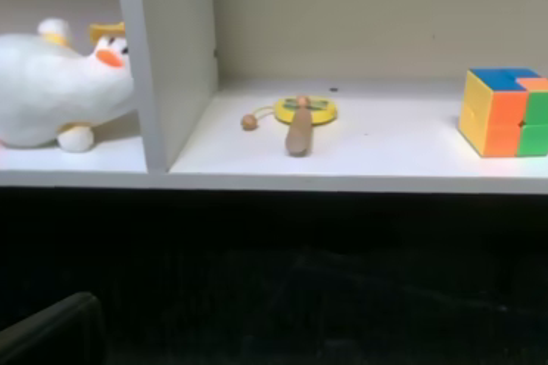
Query: tcp to the blue-and-orange block along the approach axis, how far
A rough figure will do.
Result: 0.23 m
Query: The blue-and-orange block on the left side of the tool? True or false?
Result: False
Query: Estimate the left/right move needed to align the gripper with the white duck. A rough figure will do.
Result: 0.19 m left
Query: Going 0.1 m along the direction the fingers point: short of the white duck still? True or false?
Result: True
